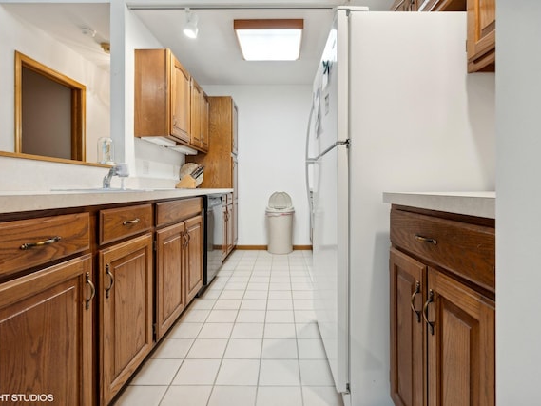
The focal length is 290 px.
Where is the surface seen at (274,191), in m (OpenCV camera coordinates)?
(0.06, -0.17, 4.46)

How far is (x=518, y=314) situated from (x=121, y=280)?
124cm

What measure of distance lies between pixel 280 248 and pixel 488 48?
3.43 meters

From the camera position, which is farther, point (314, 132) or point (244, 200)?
point (244, 200)

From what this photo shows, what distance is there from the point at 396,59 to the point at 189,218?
161 cm

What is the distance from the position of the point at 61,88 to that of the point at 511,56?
2.92 m

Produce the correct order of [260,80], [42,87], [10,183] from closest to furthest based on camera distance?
[10,183] < [42,87] < [260,80]

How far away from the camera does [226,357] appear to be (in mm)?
1608

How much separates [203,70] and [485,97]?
11.7 feet

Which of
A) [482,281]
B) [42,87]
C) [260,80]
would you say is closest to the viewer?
[482,281]

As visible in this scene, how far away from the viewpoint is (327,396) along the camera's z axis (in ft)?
4.28

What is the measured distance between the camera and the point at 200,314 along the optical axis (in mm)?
2178

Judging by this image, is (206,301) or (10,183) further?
(206,301)

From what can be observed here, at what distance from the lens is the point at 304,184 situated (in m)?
4.37

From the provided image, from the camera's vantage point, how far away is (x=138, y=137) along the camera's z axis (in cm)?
266

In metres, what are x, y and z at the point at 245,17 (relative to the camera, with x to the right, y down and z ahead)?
(-0.22, -1.69, 2.69)

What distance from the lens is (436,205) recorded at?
2.35 feet

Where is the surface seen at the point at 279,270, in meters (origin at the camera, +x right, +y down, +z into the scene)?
(0.10, 0.76, 3.33)

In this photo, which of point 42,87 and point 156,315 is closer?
point 156,315

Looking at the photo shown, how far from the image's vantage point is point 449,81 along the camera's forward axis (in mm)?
1142

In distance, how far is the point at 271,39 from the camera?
2982mm

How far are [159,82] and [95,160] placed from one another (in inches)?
33.6

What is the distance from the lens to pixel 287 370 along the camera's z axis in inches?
58.5
